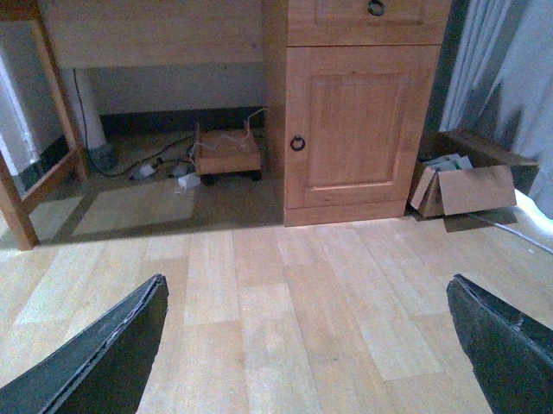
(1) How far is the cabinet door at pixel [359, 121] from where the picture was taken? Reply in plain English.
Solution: It's about 964mm away.
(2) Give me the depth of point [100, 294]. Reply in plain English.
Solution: Roughly 862mm from the viewpoint.
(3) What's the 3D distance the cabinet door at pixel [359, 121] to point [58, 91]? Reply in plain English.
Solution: It comes to 1142mm.
